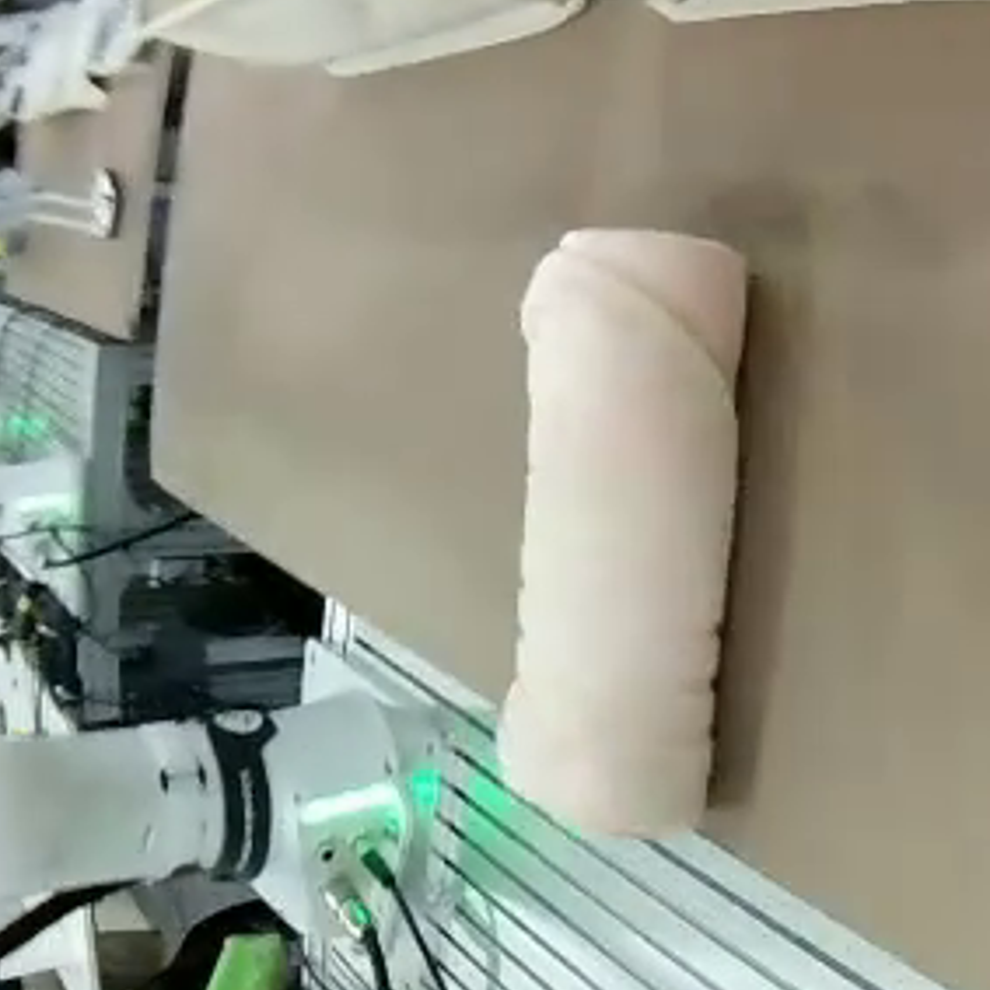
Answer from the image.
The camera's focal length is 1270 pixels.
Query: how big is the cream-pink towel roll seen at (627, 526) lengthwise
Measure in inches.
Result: 8
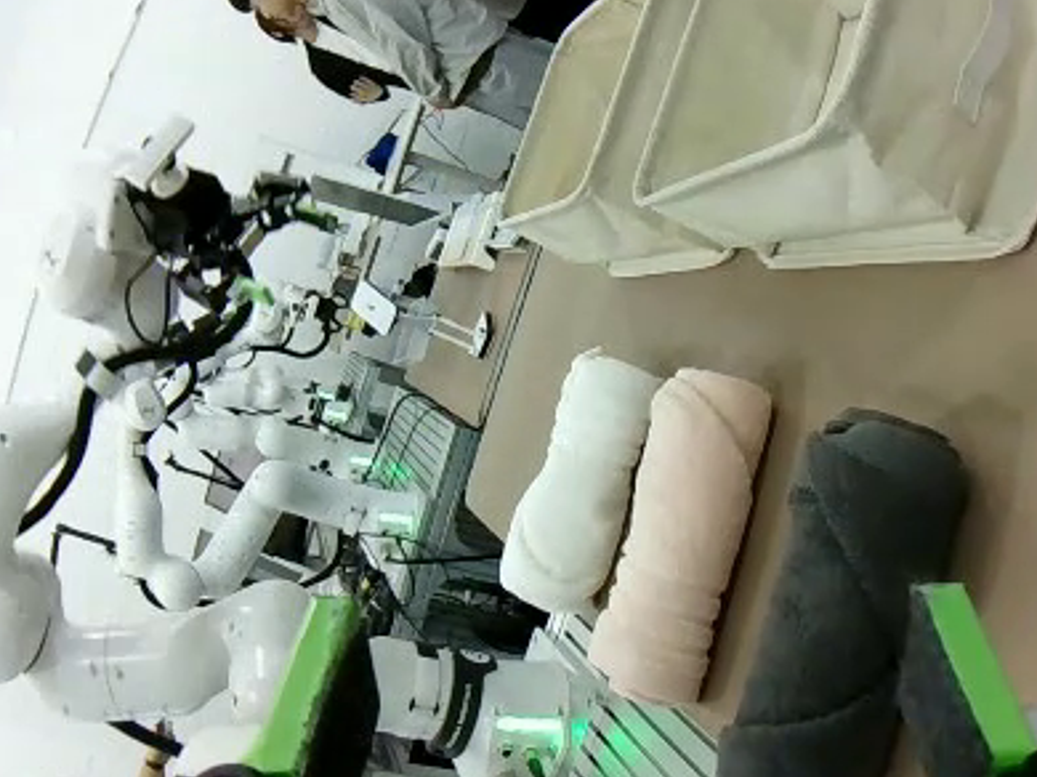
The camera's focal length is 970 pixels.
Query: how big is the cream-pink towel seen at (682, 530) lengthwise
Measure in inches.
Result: 8
